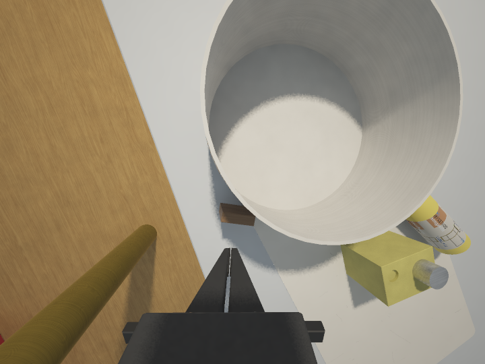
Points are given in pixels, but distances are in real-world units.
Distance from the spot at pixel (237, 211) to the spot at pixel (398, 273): 22.7 cm
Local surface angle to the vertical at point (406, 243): 0 deg
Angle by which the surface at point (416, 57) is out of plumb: 1 deg
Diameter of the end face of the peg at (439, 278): 2.9 cm
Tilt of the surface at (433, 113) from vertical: 1 deg
